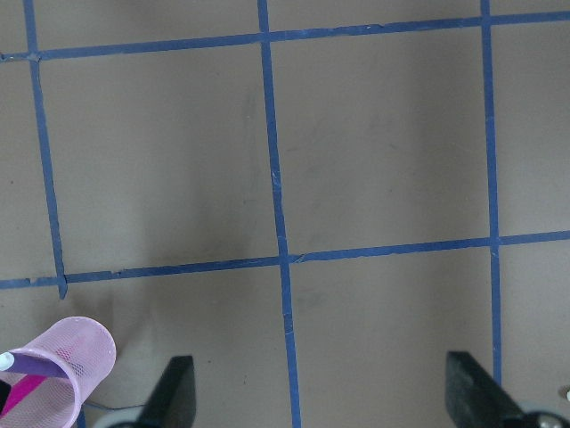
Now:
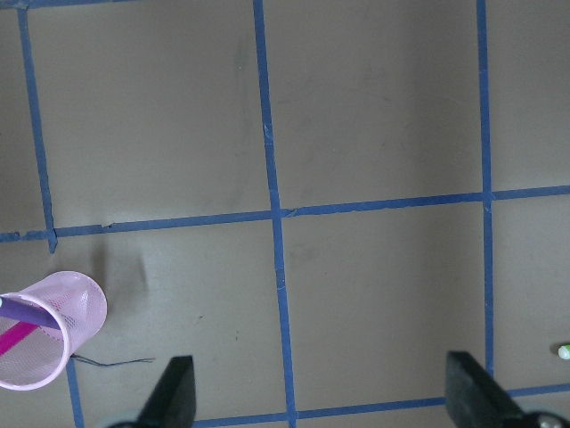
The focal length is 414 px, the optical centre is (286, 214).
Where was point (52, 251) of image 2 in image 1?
[62, 297]
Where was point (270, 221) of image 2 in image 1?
[278, 267]
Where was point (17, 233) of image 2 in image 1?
[27, 279]
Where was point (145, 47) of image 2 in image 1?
[155, 97]
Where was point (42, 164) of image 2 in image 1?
[53, 212]
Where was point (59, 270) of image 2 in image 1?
[69, 316]
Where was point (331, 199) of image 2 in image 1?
[339, 245]
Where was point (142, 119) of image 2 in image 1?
[151, 167]
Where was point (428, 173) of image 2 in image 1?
[435, 219]
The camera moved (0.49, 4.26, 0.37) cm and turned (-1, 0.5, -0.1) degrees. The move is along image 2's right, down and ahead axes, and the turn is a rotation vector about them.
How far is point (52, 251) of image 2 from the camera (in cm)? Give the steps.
Same point in image 1: (62, 297)
Lens distortion: small
Without the rotation = (62, 297) rotated by (1, -0.5, 0.1) degrees = (58, 289)
Shift in y = 289 - 251 = 38 px
Pixels from centre = 289 - 214 = 75 px
Depth = (focal length · move down - pixels from centre · move ahead) / shift = (414 · 4.26 - 75 · 0.37) / 38 = (1763.64 - 27.75) / 38 = 1735.89 / 38 = 45.7 cm
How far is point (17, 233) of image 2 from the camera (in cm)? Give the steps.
Same point in image 1: (27, 279)
Lens distortion: small
Without the rotation = (27, 279) rotated by (1, -0.5, 0.1) degrees = (23, 271)
Shift in y = 271 - 233 = 38 px
Pixels from centre = 271 - 214 = 57 px
Depth = (focal length · move down - pixels from centre · move ahead) / shift = (414 · 4.26 - 57 · 0.37) / 38 = (1763.64 - 21.09) / 38 = 1742.55 / 38 = 45.9 cm
